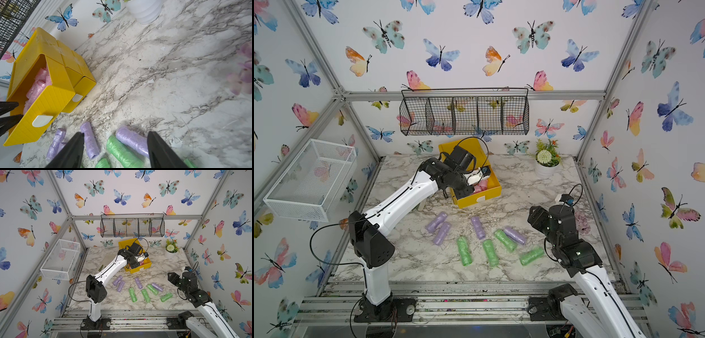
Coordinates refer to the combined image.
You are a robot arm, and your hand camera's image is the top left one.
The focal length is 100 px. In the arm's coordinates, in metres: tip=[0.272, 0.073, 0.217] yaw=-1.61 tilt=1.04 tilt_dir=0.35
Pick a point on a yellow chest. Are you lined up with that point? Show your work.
Yellow chest: at (39, 40)
Spot straight below the gripper: (160, 136)
Gap right in the picture ≈ -0.255 m
Gap up in the picture ≈ 0.236 m
Picture right, in the arm's axes = (cos(yaw), sin(yaw)) = (cos(-1.61), sin(-1.61)) = (-0.039, -0.999)
Picture up, in the arm's axes = (-sin(yaw), cos(yaw)) = (0.999, -0.039)
Move = gap right × picture right + gap up × picture up = -0.255 × (-0.039, -0.999) + 0.236 × (0.999, -0.039) = (0.246, 0.246) m
Goal = tip + move = (0.272, 0.073) + (0.246, 0.246) = (0.518, 0.319) m
Length of the move = √(0.246² + 0.246²) = 0.348 m
Lined up (within 0.02 m)? 0.348 ≥ 0.02, so no
